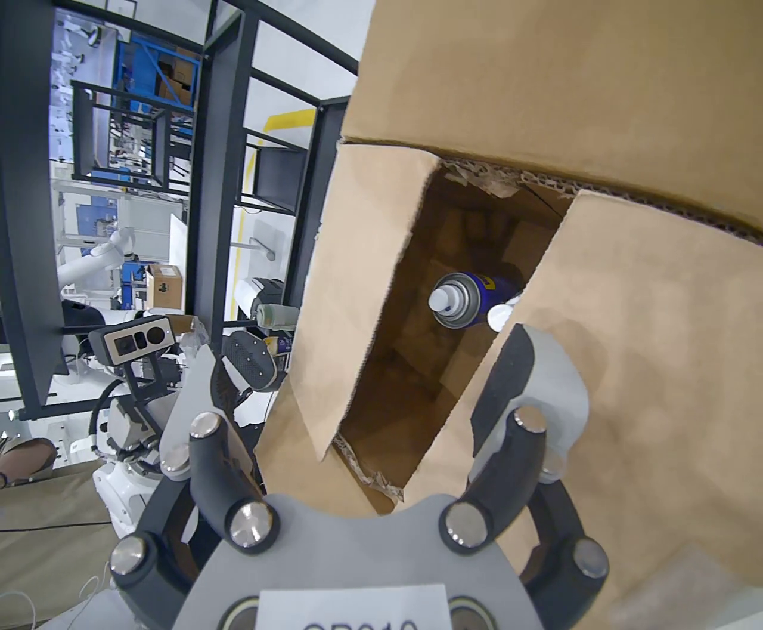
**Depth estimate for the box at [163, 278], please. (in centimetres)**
Roughly 150.5 cm.

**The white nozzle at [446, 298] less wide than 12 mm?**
no

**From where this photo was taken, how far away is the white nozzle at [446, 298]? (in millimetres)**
Around 215 mm.

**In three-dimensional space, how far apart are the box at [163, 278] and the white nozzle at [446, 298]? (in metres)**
Straight line: 1.740 m.

